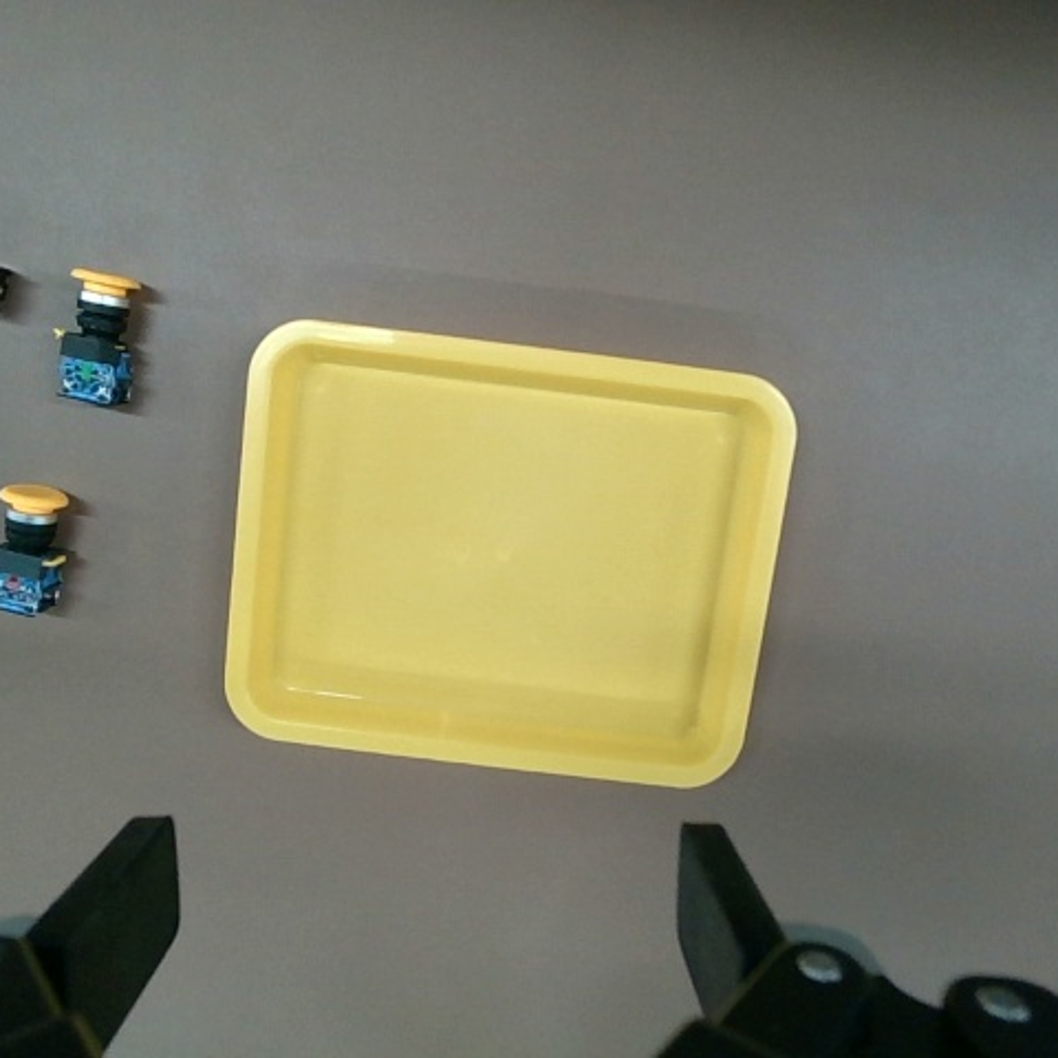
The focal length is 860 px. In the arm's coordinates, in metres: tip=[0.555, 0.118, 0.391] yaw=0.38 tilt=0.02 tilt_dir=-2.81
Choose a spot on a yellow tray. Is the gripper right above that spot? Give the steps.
Yellow tray: pixel (505, 549)
Going straight down, the gripper lands at: (484, 554)
Error right in the image ≈ 0.014 m
Error up in the image ≈ 0.003 m
Image right, in the arm's axes = (cos(yaw), sin(yaw)) = (cos(0.38), sin(0.38)) = (0.929, 0.371)
Image up, in the arm's axes = (-sin(yaw), cos(yaw)) = (-0.371, 0.929)
Move = error right * image right + error up * image up = 0.014 * (0.929, 0.371) + 0.003 * (-0.371, 0.929) = (0.012, 0.008) m
Goal = tip + move = (0.555, 0.118) + (0.012, 0.008) = (0.567, 0.126) m
Distance to move = sqrt(0.012^2 + 0.008^2) = 0.014 m
Lined up (within 0.02 m)? 0.014 < 0.02, so yes
